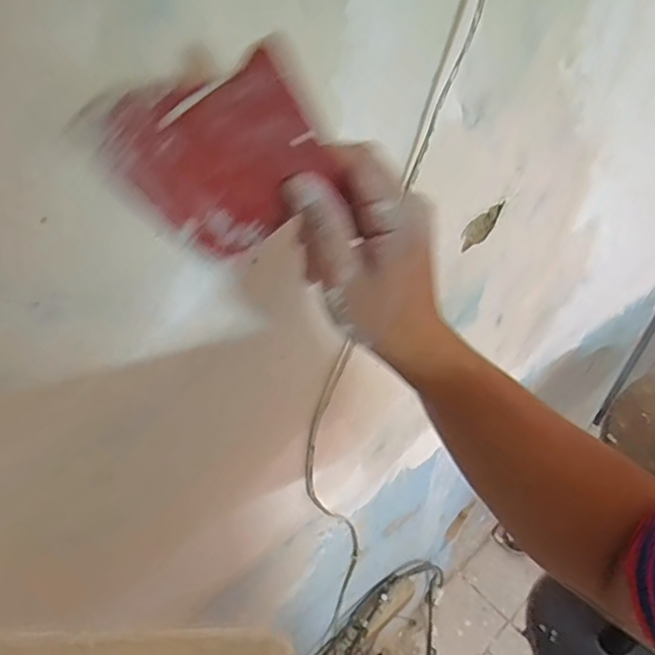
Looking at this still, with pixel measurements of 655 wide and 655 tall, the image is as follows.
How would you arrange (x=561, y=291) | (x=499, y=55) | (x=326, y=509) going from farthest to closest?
(x=561, y=291) > (x=326, y=509) > (x=499, y=55)

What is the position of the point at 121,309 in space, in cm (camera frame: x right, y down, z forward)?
(-12.5, -1.1, 34.2)

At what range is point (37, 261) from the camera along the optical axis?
0.286 metres

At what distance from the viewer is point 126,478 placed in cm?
44.5

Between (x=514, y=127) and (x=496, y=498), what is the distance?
34.1 centimetres

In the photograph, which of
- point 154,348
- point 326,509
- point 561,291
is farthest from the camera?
point 561,291

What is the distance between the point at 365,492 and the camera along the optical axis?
827 millimetres

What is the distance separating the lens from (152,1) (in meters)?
0.252

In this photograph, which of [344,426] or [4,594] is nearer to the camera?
[4,594]

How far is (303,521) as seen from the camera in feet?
2.315

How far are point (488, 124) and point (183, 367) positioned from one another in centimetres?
33.1

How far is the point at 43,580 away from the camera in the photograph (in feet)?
1.407

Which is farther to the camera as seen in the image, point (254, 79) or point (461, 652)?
point (461, 652)

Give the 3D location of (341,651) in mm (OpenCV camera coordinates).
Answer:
(28, 637, 1112)

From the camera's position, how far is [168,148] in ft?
0.927

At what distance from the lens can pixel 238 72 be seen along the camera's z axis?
0.844 ft

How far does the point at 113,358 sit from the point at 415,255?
20.1 centimetres

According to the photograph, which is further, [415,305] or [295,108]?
[415,305]

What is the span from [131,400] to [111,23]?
245 mm

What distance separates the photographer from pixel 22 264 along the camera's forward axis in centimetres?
28.1

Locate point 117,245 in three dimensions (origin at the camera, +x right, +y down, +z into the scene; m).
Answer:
(-0.117, -0.046, 0.314)

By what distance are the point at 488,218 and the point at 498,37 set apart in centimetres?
20.1

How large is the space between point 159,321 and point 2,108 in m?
0.158
